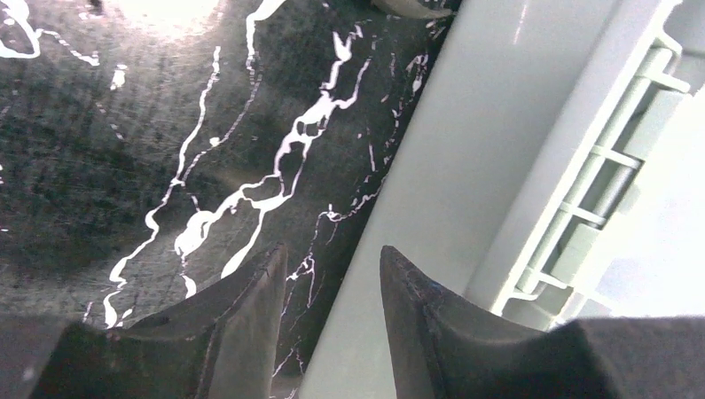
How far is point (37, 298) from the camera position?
118 mm

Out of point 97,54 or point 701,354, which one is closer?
point 701,354

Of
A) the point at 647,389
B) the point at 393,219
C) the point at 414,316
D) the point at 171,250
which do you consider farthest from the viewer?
the point at 393,219

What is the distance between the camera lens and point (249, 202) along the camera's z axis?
160mm

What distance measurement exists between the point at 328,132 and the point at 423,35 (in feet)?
0.22

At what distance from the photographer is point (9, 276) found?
0.361ft

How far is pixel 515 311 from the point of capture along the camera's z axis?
0.14 meters

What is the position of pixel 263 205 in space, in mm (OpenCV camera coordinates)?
(-39, 3, 167)

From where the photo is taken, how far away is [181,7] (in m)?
0.11

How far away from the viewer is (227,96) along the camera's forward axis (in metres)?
0.13

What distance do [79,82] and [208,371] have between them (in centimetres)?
8.9

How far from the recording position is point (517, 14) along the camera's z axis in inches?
6.31

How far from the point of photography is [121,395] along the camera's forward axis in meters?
0.04

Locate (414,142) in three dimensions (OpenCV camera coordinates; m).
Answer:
(0.031, -0.029, 0.194)

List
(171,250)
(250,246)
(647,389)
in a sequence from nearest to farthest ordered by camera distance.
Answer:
(647,389)
(171,250)
(250,246)

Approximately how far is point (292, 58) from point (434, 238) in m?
0.10

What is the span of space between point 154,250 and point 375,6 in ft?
0.43

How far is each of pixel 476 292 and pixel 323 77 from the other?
0.333ft

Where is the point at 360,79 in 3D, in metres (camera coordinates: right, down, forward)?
(0.003, -0.054, 0.172)

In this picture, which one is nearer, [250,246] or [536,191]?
[536,191]

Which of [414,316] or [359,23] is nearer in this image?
[414,316]

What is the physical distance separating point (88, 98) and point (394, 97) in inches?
5.21

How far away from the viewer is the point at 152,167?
12.6 centimetres
